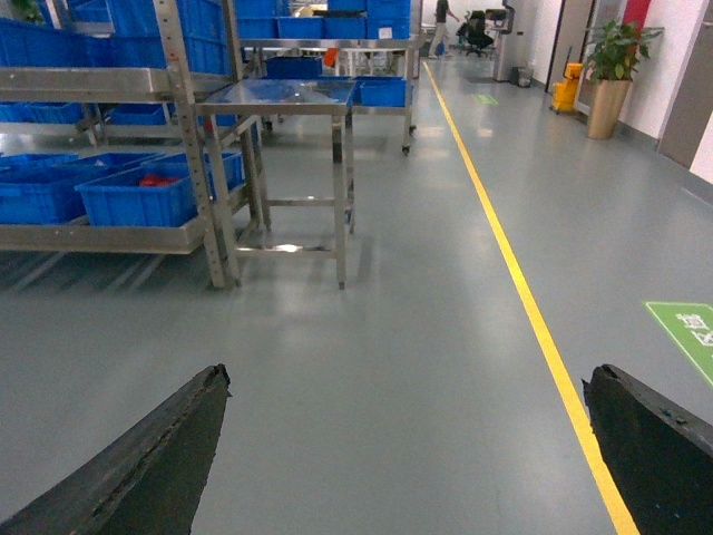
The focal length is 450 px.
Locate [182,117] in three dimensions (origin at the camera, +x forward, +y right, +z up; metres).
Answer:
(1.565, -0.639, 0.558)

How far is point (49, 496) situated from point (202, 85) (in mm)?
1895

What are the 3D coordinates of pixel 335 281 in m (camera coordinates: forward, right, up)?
(2.047, -0.130, -0.022)

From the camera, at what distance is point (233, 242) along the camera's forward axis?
1893 millimetres

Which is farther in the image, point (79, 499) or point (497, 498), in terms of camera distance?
point (497, 498)

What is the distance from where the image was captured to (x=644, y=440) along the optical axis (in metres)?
0.083

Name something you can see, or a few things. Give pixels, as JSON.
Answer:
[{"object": "grey floor", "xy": [423, 334]}]

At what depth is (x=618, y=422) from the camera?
9.0 cm

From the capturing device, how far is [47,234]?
170.0 cm

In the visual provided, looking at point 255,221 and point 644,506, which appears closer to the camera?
point 644,506

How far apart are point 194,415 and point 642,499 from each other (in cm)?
8.5

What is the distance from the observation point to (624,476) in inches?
3.51

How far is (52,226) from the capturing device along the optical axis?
1.690 metres

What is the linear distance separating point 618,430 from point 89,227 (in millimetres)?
1937

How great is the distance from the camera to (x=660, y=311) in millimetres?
1856

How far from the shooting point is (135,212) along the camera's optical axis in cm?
165.9
